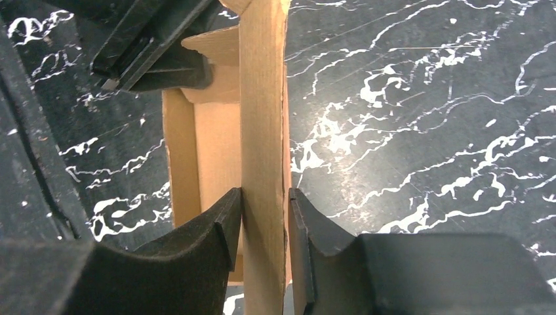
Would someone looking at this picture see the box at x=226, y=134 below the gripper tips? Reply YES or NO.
NO.
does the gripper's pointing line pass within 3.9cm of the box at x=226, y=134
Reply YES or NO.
NO
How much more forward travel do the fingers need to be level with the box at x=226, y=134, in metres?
About 0.110m.
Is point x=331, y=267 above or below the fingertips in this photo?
Below.
